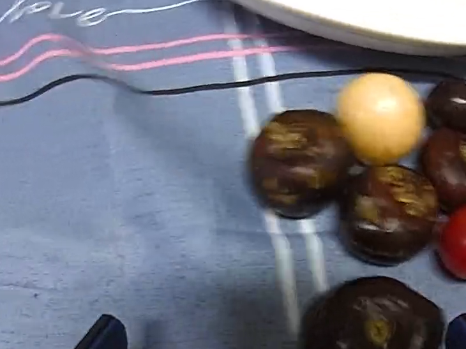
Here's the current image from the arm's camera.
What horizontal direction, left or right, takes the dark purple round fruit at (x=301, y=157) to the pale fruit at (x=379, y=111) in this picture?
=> right
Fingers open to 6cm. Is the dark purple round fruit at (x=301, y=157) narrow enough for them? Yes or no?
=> yes
